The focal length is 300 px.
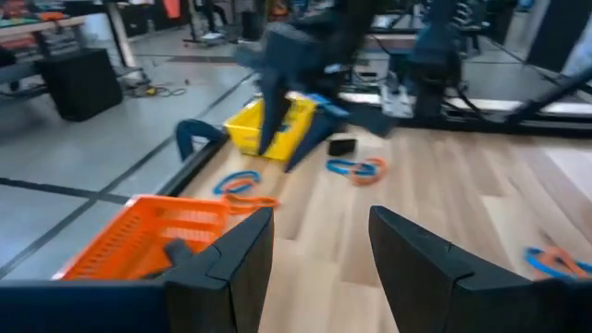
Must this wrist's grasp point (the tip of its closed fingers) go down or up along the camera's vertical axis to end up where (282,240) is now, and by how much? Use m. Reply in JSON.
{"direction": "down", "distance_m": 0.064}

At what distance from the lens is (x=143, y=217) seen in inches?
12.98

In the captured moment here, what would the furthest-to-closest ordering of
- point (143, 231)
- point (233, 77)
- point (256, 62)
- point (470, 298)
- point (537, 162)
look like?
point (233, 77)
point (537, 162)
point (143, 231)
point (256, 62)
point (470, 298)

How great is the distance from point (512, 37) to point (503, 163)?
477.5 centimetres

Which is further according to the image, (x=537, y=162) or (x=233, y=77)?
(x=233, y=77)

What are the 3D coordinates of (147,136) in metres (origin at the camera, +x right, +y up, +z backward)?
(-1.300, 0.281, -2.580)

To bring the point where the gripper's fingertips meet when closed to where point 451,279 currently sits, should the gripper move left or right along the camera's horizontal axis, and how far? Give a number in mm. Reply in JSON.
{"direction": "right", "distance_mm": 21}

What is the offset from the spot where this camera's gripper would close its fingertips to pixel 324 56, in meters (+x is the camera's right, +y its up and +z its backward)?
(0.010, 0.106, -0.123)

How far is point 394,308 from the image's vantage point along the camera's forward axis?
86 mm

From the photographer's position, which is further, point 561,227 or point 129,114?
point 129,114

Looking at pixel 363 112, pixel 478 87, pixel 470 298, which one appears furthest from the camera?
pixel 478 87

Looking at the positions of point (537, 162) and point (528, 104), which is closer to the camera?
point (537, 162)

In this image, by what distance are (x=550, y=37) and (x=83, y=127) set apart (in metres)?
4.691

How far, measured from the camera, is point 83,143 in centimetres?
249.3

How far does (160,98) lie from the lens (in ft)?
11.086

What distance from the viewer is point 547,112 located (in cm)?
57.3

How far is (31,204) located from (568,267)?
243.4cm

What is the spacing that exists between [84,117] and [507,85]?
420.6cm

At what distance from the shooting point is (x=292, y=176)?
0.457 metres

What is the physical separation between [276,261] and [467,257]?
27.3 centimetres

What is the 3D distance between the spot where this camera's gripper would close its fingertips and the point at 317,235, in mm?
249

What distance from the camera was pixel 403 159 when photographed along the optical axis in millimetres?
485

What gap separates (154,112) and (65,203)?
145.4 centimetres

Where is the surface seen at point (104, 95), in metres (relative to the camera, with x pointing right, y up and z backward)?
(-2.004, 0.761, -3.086)

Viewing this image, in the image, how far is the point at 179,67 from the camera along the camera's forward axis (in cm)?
447.0

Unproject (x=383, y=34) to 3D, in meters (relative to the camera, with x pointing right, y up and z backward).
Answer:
(0.435, 0.683, -1.517)

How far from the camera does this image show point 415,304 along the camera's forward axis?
0.074 metres
